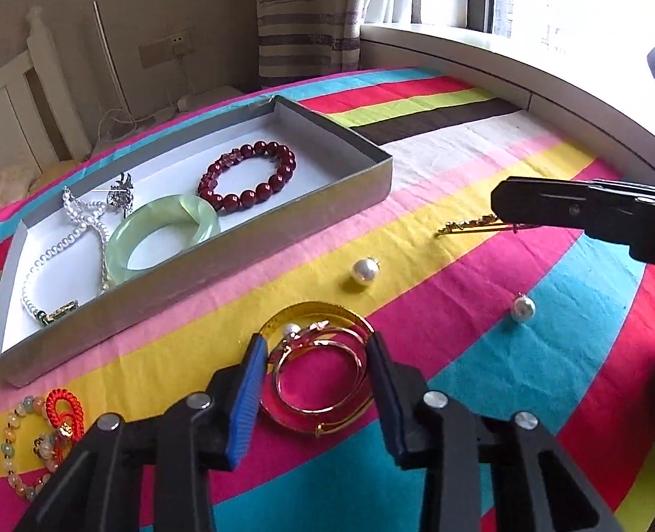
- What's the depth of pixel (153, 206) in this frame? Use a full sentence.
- Pixel (153, 206) sits 18.0 cm from the camera.
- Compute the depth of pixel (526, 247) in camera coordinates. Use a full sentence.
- Pixel (526, 247) sits 16.9 cm from the camera.
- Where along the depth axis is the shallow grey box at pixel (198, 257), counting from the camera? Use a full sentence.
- The shallow grey box at pixel (198, 257) lies at roughly 14.2 cm from the camera.
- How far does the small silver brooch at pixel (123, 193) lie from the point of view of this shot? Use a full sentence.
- The small silver brooch at pixel (123, 193) sits 20.7 cm from the camera.
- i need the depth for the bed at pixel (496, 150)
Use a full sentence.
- The estimated depth of the bed at pixel (496, 150) from the camera is 24.8 cm.
